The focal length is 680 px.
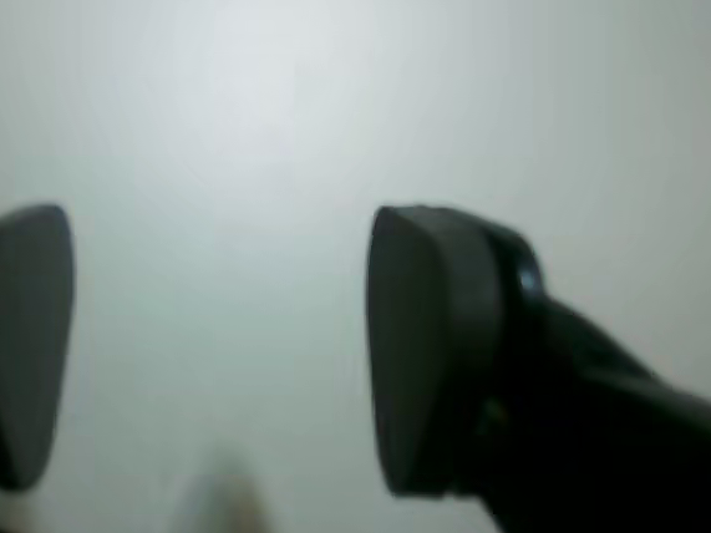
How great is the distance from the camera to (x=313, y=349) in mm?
192

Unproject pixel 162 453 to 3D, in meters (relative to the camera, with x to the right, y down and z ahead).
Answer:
(-0.052, 0.051, 0.176)

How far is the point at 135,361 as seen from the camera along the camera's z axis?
180 millimetres

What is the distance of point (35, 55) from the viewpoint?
0.628ft

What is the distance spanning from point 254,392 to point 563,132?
0.124 metres

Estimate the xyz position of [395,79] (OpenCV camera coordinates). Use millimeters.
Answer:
(11, -57, 216)

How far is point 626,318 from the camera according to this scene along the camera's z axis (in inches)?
8.51

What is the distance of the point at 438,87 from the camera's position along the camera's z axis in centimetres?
21.9

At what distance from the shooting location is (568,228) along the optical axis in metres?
0.218

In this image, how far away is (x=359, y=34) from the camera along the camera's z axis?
217 mm

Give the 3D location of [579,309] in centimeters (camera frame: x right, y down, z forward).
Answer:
(6.4, 1.3, 21.3)

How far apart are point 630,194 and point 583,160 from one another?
0.058ft

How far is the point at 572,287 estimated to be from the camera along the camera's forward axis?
0.214m

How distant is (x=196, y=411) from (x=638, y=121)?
16.3cm

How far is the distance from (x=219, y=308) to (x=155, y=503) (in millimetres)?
56

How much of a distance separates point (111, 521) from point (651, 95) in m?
0.207

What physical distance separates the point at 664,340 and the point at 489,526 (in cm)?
7.6

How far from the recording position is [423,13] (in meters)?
0.223
